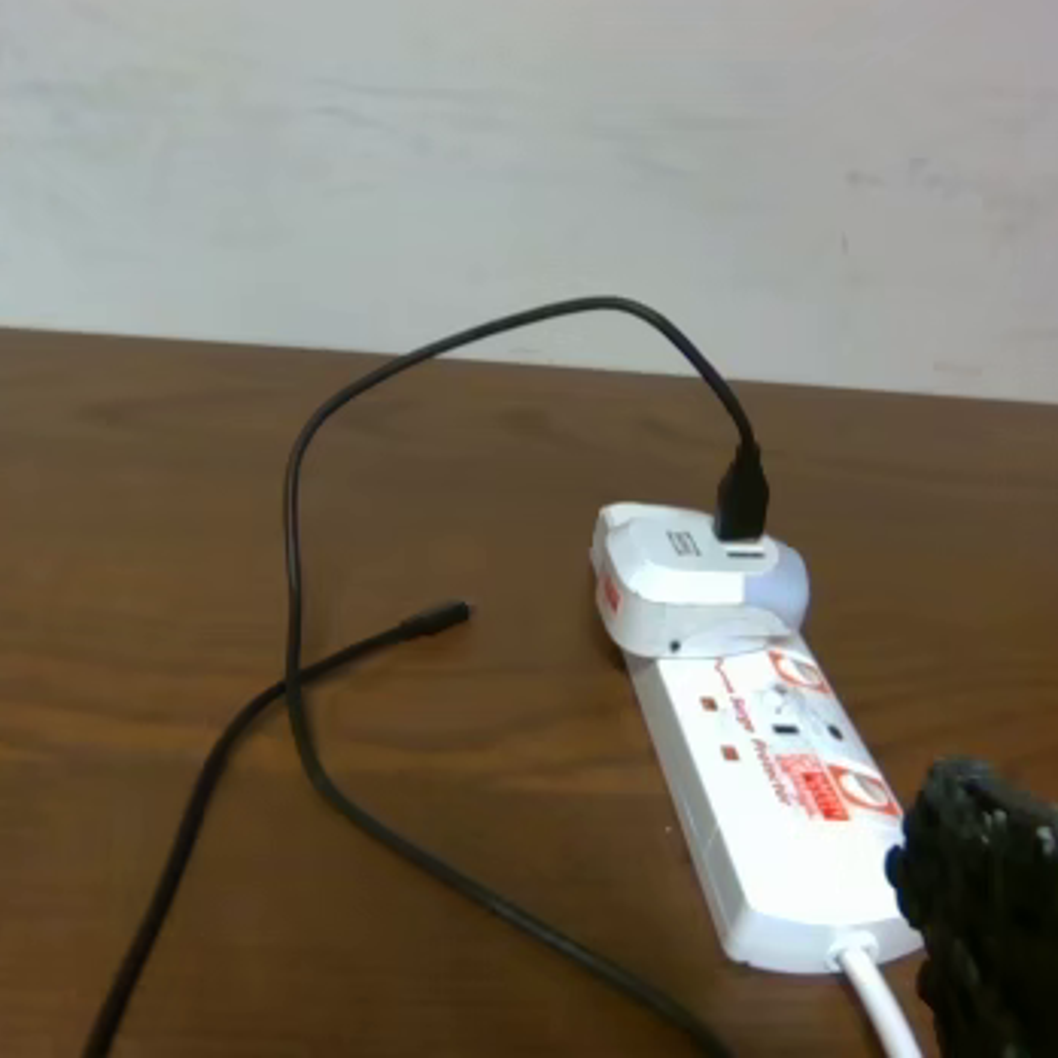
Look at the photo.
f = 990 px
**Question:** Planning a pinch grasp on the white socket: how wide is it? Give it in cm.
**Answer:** 6.2 centimeters

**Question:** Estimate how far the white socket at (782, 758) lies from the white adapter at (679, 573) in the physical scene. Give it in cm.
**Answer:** 7.1 centimeters

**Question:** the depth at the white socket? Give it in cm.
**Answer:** 30.5 centimeters

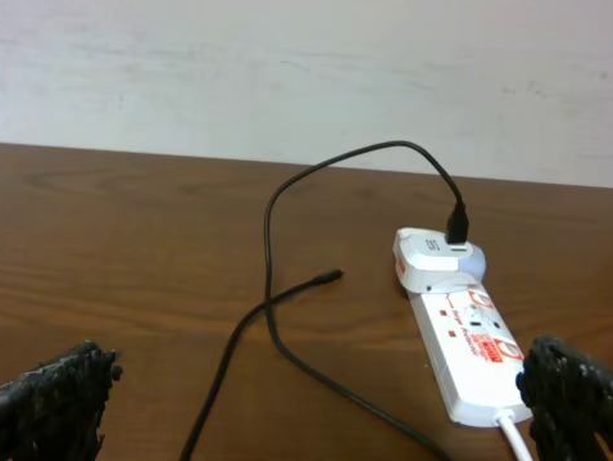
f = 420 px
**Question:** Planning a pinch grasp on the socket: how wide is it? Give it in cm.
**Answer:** 6.1 centimeters

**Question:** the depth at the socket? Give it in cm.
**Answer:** 29.4 centimeters

